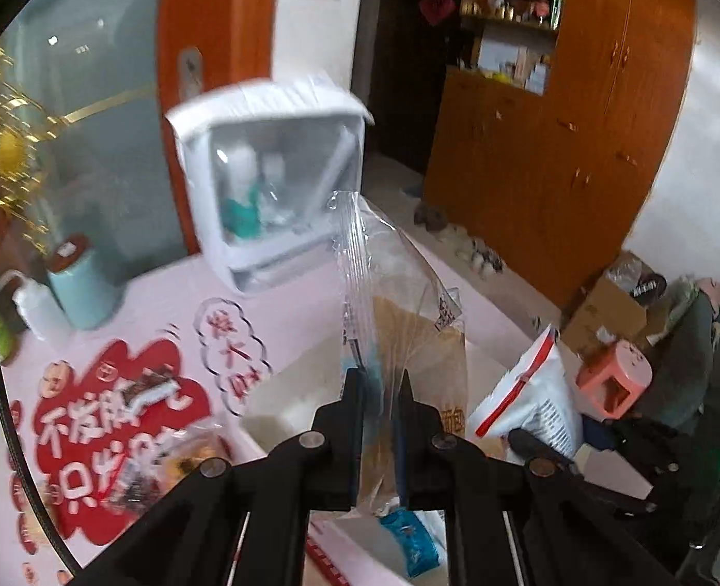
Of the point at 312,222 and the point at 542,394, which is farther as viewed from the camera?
the point at 312,222

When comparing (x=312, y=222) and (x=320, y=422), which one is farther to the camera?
(x=312, y=222)

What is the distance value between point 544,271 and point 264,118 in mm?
1761

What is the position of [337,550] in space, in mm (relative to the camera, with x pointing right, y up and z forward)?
(-26, -261, 245)

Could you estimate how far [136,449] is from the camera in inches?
11.28

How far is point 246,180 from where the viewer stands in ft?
1.30

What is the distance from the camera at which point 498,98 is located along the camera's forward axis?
1.43 meters

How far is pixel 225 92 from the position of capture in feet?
1.05

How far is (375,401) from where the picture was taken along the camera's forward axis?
0.11 metres

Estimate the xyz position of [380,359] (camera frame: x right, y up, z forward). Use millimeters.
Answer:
(7, -23, 108)

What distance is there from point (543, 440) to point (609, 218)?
1.59 m

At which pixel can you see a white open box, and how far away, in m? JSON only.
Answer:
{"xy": [290, 409], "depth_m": 0.350}

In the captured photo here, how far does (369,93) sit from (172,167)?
2912 mm

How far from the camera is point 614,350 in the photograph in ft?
3.45

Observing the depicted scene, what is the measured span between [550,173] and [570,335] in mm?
864

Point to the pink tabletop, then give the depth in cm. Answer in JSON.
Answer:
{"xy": [290, 299], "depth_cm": 49.5}

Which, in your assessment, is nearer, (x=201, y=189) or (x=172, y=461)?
(x=172, y=461)

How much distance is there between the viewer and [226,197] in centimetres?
39.5

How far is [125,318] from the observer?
429 mm
